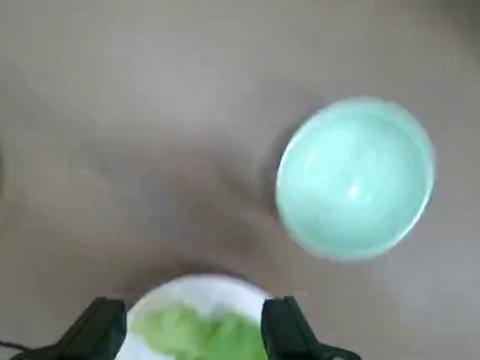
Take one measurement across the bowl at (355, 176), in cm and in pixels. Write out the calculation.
Physical size ≈ 12.9 cm
Opposite edges: (288, 145), (422, 212)
Apparent size = √((422 − 288)² + (212 − 145)²) = 150 px
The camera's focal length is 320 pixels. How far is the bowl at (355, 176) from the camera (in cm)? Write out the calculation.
Distance from the camera = focal length × physical size / apparent size = 320 × 12.9 / 150 = 27.5 cm
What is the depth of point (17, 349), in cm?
33.4
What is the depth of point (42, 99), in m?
0.284
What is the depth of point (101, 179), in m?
0.299
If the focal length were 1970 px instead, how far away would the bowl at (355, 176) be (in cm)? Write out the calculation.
Distance from the camera = focal length × physical size / apparent size = 1970 × 12.9 / 150 = 169.4 cm
